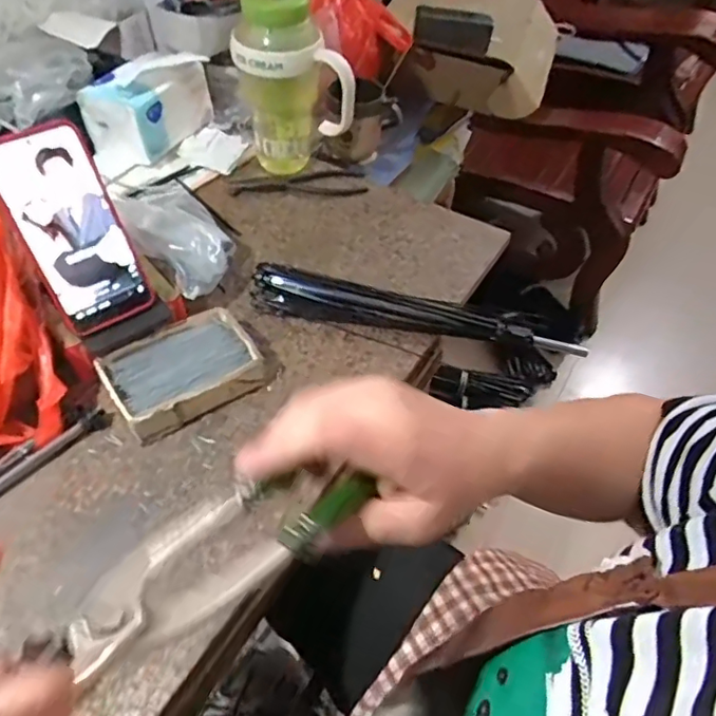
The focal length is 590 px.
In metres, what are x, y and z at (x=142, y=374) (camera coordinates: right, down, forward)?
(-0.197, 0.015, 0.540)

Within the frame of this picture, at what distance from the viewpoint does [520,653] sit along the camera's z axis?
0.288m

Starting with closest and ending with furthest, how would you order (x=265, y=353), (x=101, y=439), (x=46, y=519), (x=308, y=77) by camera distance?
(x=46, y=519) → (x=101, y=439) → (x=265, y=353) → (x=308, y=77)

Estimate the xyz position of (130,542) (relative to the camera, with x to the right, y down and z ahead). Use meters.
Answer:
(-0.179, 0.145, 0.465)

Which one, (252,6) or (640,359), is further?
(640,359)

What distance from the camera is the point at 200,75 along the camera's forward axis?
78.9 cm

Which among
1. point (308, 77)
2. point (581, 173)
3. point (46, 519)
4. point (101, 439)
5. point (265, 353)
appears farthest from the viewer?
point (581, 173)

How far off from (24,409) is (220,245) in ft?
0.801

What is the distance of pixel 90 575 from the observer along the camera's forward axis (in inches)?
17.65

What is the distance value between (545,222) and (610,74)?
0.695 m

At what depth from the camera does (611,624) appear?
0.254 metres

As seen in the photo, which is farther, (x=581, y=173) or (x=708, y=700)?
(x=581, y=173)

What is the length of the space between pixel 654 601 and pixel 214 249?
503 mm

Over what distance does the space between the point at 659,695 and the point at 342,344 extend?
426mm

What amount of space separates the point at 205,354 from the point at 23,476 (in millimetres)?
184

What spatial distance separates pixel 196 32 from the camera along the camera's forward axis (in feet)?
2.581

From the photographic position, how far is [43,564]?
1.478 ft

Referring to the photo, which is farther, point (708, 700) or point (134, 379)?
point (134, 379)

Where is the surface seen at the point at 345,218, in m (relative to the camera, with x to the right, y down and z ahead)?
(-0.015, -0.179, 0.754)

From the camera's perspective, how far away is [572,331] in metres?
1.797

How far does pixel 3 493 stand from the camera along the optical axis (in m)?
0.484

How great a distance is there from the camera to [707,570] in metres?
0.253

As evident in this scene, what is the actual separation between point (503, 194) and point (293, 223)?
1053 mm
